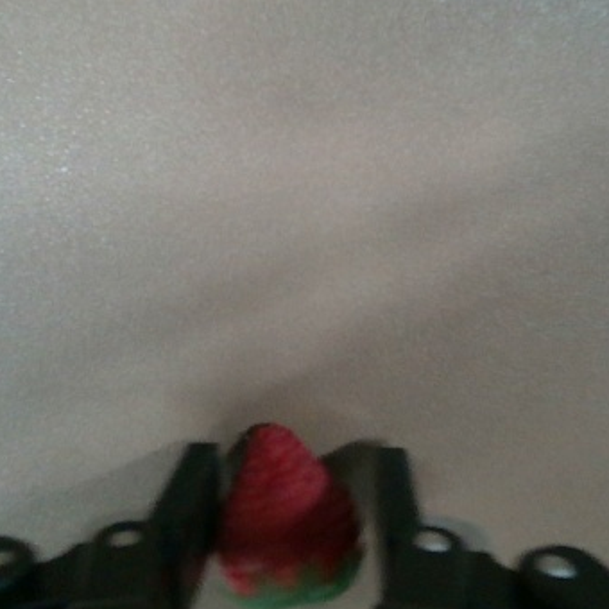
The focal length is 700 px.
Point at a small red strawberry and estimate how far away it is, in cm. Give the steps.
Position in the image: (291, 527)
Endpoints: (290, 432), (290, 604)
Size in the image = 604 − 432 = 172 px
Real size ≈ 3.5 cm
Distance from the camera = focal length × real size ÷ size in the image = 700 × 3.5 ÷ 172 = 14.2 cm
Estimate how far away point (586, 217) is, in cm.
15.1
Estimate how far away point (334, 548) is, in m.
0.144
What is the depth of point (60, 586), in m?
0.111
